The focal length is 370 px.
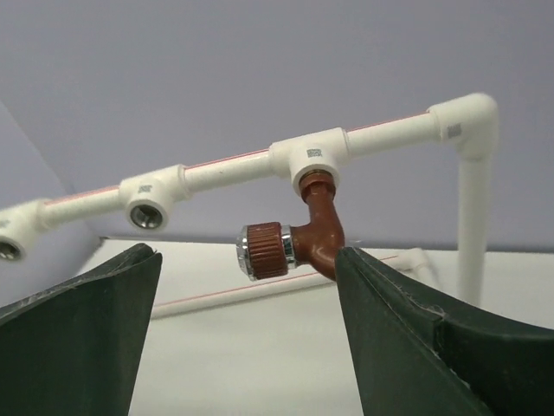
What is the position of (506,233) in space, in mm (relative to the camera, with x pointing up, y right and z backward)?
(-42, 379, -640)

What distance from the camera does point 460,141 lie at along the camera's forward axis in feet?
1.04

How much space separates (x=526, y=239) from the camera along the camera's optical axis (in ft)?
2.09

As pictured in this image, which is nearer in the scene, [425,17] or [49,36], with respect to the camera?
[425,17]

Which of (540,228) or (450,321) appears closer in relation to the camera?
(450,321)

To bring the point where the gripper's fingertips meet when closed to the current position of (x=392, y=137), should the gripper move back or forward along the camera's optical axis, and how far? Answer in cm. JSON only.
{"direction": "forward", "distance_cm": 16.5}

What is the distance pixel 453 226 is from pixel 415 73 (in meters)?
0.28

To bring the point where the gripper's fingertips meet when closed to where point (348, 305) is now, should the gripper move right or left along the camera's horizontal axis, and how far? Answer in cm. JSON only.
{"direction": "right", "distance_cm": 3.7}

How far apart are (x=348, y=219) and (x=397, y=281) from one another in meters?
0.63

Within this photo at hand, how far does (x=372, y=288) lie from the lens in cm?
10.8

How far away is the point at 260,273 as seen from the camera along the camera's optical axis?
9.53 inches

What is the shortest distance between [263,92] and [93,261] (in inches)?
25.09

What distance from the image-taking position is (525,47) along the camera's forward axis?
1.558 feet

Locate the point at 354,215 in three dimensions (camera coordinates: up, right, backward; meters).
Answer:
(-0.014, 0.143, -0.709)

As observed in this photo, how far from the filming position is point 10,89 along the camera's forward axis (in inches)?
30.30

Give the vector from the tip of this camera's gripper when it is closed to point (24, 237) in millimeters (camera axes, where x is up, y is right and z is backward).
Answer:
(-10, -225, -185)

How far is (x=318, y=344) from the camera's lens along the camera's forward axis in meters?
0.60

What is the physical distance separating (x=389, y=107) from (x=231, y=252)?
45.0 cm

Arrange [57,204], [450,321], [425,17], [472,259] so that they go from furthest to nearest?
[425,17] > [472,259] > [57,204] > [450,321]

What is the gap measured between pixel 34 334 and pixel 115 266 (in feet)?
0.16

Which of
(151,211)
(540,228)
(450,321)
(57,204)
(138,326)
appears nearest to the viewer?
(450,321)

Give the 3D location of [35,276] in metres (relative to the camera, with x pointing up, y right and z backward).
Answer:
(-0.165, -0.578, -0.849)

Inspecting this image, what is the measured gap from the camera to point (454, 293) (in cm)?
61.7

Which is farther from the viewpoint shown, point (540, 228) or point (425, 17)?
point (540, 228)

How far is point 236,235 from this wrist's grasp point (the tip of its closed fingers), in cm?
70.0

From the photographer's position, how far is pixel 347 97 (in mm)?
577

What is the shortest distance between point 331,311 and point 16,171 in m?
0.76
